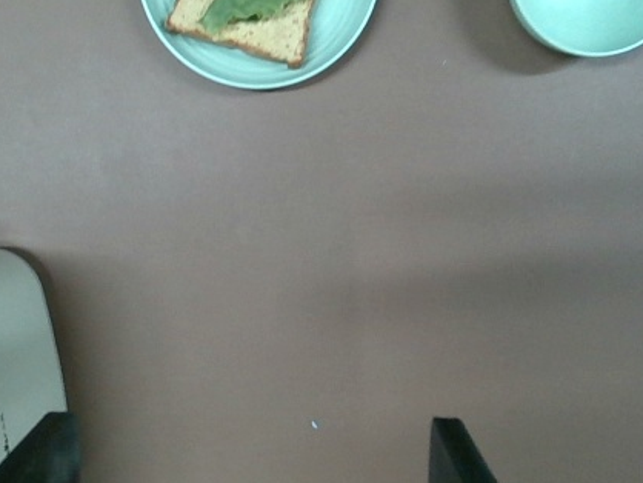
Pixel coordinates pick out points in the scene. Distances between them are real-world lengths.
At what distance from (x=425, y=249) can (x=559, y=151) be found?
0.467ft

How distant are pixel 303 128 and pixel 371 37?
9.6cm

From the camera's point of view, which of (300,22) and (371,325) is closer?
(300,22)

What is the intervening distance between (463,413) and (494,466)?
0.060 meters

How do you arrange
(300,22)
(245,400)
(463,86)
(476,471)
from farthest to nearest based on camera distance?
(245,400), (463,86), (300,22), (476,471)

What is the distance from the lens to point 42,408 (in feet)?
1.561

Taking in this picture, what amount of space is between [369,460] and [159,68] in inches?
15.69

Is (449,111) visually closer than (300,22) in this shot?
No

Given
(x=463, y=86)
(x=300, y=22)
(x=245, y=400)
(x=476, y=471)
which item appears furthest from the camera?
(x=245, y=400)

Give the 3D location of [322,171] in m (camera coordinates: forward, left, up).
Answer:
(0.518, 0.000, 0.061)

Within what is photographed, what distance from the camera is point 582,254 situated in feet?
1.748

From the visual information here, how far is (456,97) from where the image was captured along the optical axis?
1.681 ft

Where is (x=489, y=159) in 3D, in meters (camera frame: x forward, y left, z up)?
(0.520, -0.145, 0.071)

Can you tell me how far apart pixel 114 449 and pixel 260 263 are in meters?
0.224

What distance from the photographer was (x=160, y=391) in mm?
542

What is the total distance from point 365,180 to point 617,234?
226 mm

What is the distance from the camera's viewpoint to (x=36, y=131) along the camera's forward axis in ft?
1.669

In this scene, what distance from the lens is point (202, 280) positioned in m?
0.529

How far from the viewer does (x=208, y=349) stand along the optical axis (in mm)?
537

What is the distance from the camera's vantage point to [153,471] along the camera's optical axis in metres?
0.553

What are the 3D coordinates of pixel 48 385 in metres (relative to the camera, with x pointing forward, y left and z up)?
(0.489, 0.228, -0.120)

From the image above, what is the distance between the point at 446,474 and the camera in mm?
136

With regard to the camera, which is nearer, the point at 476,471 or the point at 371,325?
the point at 476,471
